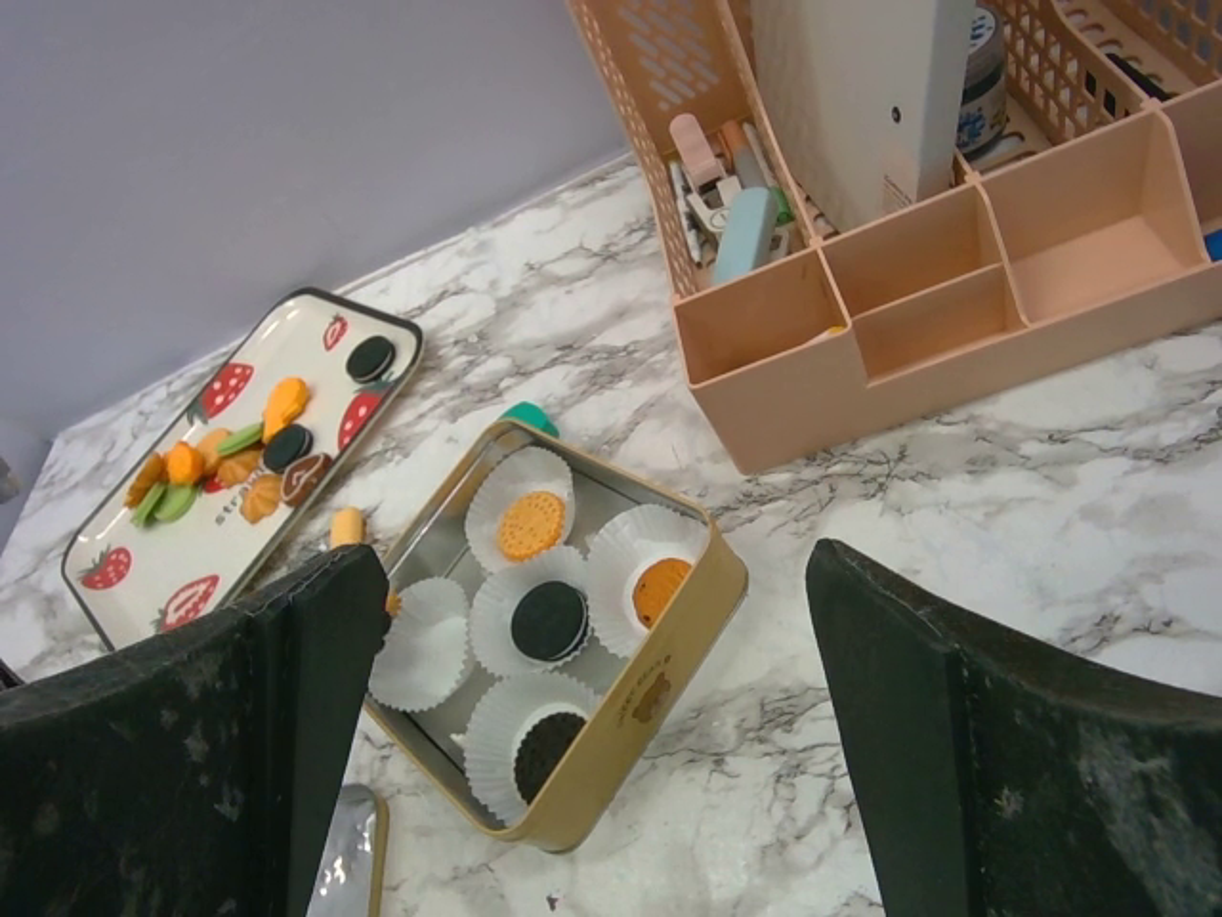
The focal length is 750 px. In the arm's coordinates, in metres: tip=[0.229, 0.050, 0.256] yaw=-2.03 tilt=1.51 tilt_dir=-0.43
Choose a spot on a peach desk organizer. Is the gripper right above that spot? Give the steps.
Peach desk organizer: pixel (1058, 256)
Going straight down, the gripper lands at: (842, 807)
Offset right in the picture ~ 0.168 m
Offset up in the picture ~ 0.249 m
Picture right, in the arm's axes = (cos(yaw), sin(yaw)) = (cos(-2.03), sin(-2.03)) = (-0.443, -0.896)
Picture up, in the arm's axes = (-sin(yaw), cos(yaw)) = (0.896, -0.443)
Move = offset right * picture right + offset up * picture up = 0.168 * (-0.443, -0.896) + 0.249 * (0.896, -0.443) = (0.149, -0.261) m
Target = tip + move = (0.229, 0.050) + (0.149, -0.261) = (0.378, -0.211) m
Length of the move = sqrt(0.149**2 + (-0.261)**2) = 0.301 m
Lined up (within 0.02 m)? 0.301 >= 0.02, so no
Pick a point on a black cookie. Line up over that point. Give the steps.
Black cookie: pixel (548, 621)
Going straight down, the gripper lands at: (842, 807)
Offset right in the picture ~ -0.143 m
Offset up in the picture ~ 0.108 m
Picture right, in the arm's axes = (cos(yaw), sin(yaw)) = (cos(-2.03), sin(-2.03)) = (-0.443, -0.896)
Picture up, in the arm's axes = (-sin(yaw), cos(yaw)) = (0.896, -0.443)
Move = offset right * picture right + offset up * picture up = -0.143 * (-0.443, -0.896) + 0.108 * (0.896, -0.443) = (0.160, 0.080) m
Target = tip + move = (0.229, 0.050) + (0.160, 0.080) = (0.389, 0.130) m
Length of the move = sqrt(0.160**2 + 0.080**2) = 0.179 m
Already lined up (within 0.02 m)? 0.179 >= 0.02, so no
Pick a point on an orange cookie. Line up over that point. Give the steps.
Orange cookie: pixel (531, 524)
Going straight down, the gripper lands at: (842, 807)
Offset right in the picture ~ -0.155 m
Offset up in the picture ~ 0.174 m
Picture right, in the arm's axes = (cos(yaw), sin(yaw)) = (cos(-2.03), sin(-2.03)) = (-0.443, -0.896)
Picture up, in the arm's axes = (-sin(yaw), cos(yaw)) = (0.896, -0.443)
Move = offset right * picture right + offset up * picture up = -0.155 * (-0.443, -0.896) + 0.174 * (0.896, -0.443) = (0.225, 0.062) m
Target = tip + move = (0.229, 0.050) + (0.225, 0.062) = (0.454, 0.112) m
Length of the move = sqrt(0.225**2 + 0.062**2) = 0.233 m
Already lined up (within 0.02 m)? 0.233 >= 0.02, so no
